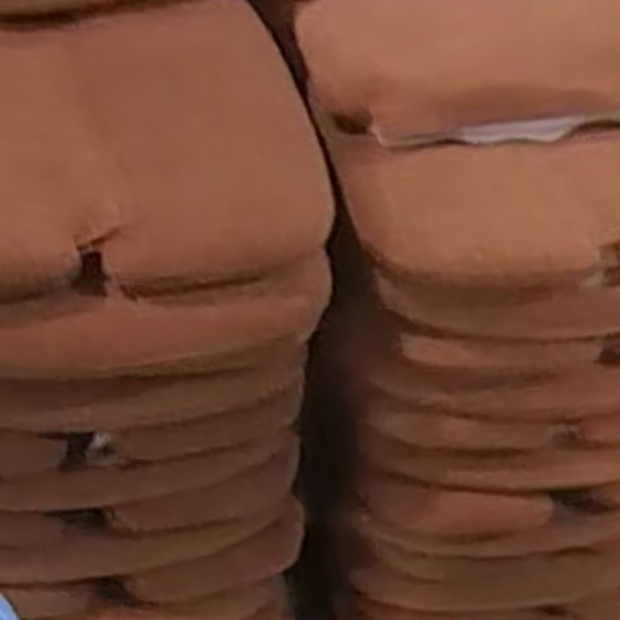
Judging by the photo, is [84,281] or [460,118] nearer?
[84,281]

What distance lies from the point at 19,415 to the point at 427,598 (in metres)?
0.548

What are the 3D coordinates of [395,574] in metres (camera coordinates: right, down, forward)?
(0.095, 0.294, 1.388)

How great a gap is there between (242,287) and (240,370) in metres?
0.098

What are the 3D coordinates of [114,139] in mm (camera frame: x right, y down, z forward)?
(-176, -153, 1163)

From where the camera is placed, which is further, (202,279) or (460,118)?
(460,118)

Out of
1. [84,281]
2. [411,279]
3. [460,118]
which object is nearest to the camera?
[84,281]

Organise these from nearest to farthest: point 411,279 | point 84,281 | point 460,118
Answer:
1. point 84,281
2. point 411,279
3. point 460,118

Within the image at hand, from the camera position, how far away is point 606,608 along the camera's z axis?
4.832 feet

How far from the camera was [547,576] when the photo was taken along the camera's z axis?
1.410m

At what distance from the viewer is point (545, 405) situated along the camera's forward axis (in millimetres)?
1244

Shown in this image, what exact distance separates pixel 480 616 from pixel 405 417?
0.327 meters

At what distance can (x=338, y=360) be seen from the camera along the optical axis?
1221mm

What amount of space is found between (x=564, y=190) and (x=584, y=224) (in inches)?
2.03

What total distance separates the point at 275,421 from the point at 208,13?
1.416ft

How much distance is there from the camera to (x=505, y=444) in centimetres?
126.8

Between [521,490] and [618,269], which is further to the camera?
[521,490]

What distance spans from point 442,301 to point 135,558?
1.319 feet

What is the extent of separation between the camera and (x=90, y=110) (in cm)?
116.9

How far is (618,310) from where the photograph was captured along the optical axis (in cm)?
118.0

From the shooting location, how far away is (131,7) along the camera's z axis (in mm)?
1280

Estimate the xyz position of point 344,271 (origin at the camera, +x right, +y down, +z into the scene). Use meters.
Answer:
(0.031, -0.035, 1.158)

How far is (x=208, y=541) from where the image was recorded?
125.6 cm
